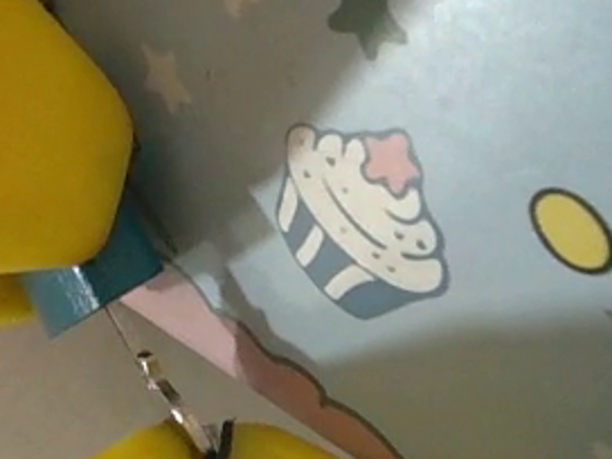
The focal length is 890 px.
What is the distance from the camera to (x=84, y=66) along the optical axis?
0.242 feet

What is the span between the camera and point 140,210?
8.8 cm

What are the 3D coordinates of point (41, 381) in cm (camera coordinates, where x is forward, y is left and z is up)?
(17.8, 5.4, -3.1)

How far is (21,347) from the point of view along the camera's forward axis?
0.607 feet

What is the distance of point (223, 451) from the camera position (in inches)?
3.37

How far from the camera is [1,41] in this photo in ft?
0.215

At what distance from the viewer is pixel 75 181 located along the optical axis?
7.5cm

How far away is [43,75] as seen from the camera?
0.229ft

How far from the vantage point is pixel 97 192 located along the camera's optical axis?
77 millimetres

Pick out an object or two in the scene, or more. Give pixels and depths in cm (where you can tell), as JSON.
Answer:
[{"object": "key", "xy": [181, 415]}, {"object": "padlock", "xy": [79, 284], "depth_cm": 8.1}]

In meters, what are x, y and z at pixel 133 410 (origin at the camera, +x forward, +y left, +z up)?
(0.166, 0.032, -0.034)
